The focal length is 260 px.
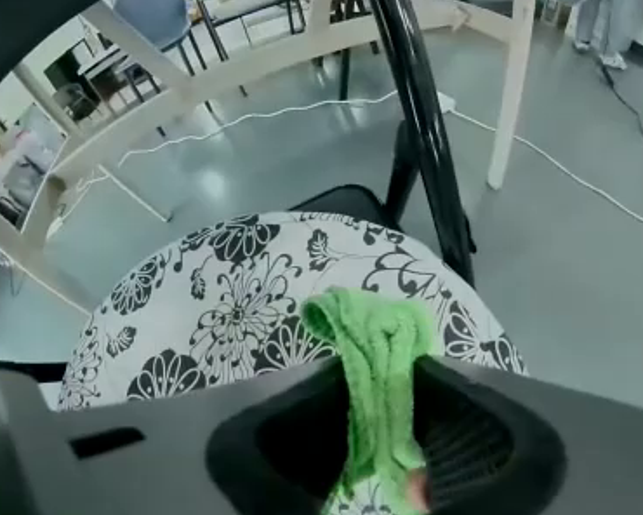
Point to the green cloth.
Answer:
(377,378)

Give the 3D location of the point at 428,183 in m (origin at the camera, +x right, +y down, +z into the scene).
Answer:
(0.065, -0.046, 0.147)

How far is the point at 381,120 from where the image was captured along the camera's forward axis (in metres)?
0.89

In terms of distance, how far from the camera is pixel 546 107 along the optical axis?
0.71m

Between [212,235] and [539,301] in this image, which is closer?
[212,235]

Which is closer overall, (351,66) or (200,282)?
(200,282)

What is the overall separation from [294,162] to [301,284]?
787 mm

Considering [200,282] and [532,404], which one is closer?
[532,404]

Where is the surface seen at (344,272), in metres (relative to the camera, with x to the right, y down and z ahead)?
(0.016, 0.011, 0.188)

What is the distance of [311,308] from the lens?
4.54 inches

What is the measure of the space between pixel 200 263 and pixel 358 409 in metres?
0.20

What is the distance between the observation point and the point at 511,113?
17.67 inches

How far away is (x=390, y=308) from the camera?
0.341ft

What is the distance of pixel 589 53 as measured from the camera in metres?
0.82

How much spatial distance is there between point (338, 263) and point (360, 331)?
0.10 metres

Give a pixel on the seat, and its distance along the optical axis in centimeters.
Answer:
[235,301], 22.0 centimeters

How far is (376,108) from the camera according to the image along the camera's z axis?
934 mm

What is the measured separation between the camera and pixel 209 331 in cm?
21.6

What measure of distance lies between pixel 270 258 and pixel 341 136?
820 mm
